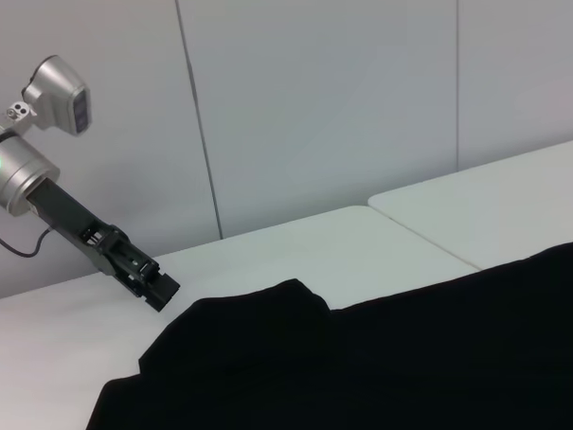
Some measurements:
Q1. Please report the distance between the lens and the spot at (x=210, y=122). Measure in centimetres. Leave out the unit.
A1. 76.7

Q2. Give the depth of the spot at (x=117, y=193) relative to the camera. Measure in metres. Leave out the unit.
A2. 0.760

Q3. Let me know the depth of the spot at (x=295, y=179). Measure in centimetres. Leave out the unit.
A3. 83.6

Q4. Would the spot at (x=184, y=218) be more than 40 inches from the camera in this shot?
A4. No.

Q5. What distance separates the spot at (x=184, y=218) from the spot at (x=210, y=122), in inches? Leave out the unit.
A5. 5.5

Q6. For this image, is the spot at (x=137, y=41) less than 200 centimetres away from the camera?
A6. Yes.

